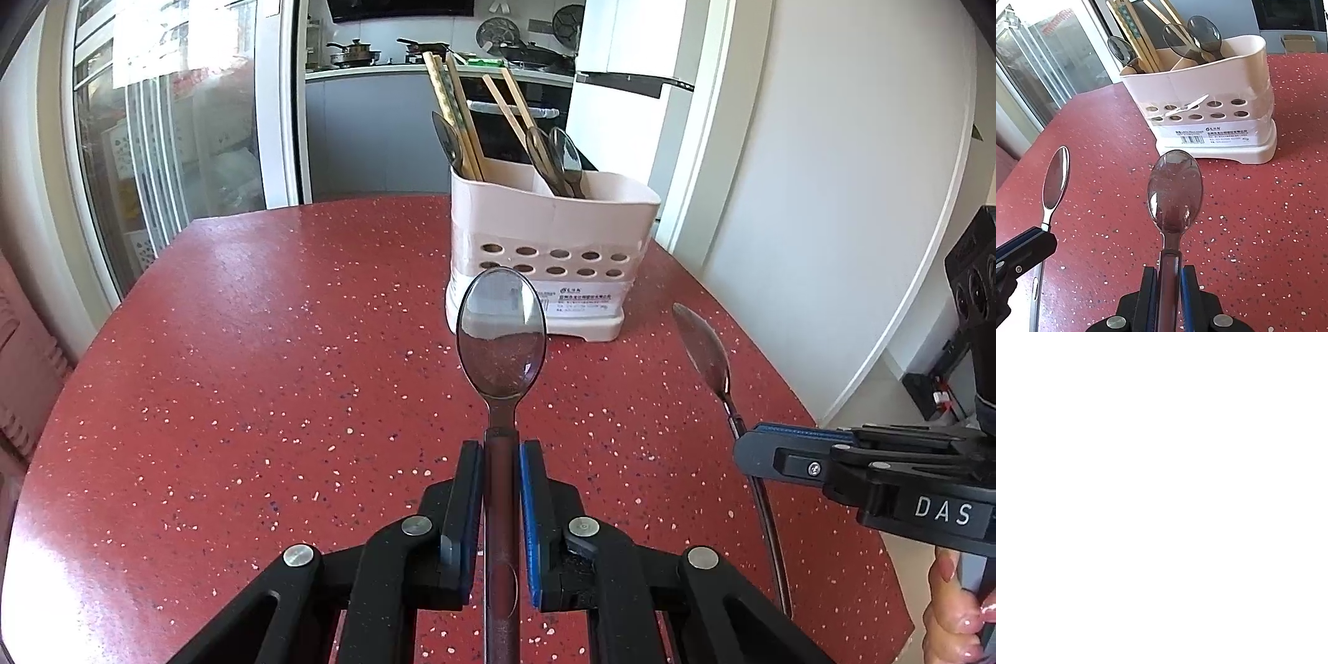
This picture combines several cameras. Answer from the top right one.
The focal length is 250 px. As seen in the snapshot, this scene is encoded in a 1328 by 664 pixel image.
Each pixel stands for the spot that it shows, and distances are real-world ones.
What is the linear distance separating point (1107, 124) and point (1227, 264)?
0.377m

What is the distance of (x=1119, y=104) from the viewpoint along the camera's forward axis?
0.546 m

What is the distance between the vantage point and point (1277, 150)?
0.896ft

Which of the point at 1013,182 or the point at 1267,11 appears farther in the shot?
the point at 1267,11

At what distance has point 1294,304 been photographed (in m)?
0.149

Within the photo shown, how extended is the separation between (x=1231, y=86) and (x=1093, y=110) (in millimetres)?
438

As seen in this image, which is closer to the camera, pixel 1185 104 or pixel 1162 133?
pixel 1185 104

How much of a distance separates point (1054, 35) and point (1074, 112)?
37.1 centimetres

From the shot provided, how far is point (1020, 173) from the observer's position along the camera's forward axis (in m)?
0.510

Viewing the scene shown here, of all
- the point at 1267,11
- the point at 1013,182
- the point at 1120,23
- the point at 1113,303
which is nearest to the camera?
the point at 1113,303

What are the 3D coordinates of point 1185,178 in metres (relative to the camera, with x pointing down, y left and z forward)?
(0.007, -0.014, 0.138)

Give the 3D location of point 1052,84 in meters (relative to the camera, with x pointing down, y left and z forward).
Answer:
(-0.342, 0.434, 0.887)

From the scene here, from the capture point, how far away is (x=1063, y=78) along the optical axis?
85.4 cm

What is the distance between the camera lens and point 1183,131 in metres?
0.281

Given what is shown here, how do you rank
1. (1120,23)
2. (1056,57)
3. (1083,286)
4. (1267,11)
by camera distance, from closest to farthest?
(1083,286)
(1120,23)
(1056,57)
(1267,11)

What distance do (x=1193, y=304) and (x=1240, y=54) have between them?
0.835ft

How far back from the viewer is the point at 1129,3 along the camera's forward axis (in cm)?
28.2

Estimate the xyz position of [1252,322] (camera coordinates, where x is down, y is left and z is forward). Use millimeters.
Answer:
(117, -71, 152)

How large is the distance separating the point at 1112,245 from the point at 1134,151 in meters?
0.160

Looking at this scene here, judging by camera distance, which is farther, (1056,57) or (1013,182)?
(1056,57)

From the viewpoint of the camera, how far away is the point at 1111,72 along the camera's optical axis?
0.701 metres

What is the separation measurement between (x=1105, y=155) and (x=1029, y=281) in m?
0.228

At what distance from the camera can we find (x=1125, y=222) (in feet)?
0.909
